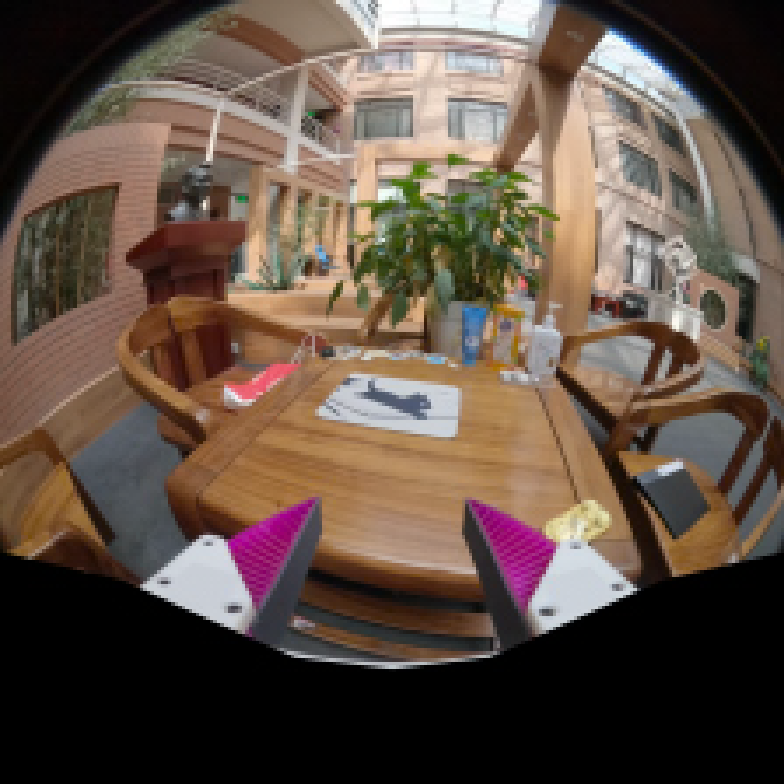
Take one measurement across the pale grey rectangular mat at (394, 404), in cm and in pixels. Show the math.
True size ≈ 26.2 cm
Endpoints: (329, 396), (457, 413)
Apparent size = √((457 - 329)² + (413 - 396)²) = 129 px
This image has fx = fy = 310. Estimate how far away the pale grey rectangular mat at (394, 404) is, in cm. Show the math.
Distance = focal length × true size / apparent size = 310 × 26.2 / 129 = 63.0 cm
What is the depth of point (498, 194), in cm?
99.4
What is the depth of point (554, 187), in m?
1.317
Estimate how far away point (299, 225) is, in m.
5.484
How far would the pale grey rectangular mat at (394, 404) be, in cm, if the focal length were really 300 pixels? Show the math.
Distance = focal length × true size / apparent size = 300 × 26.2 / 129 = 60.9 cm
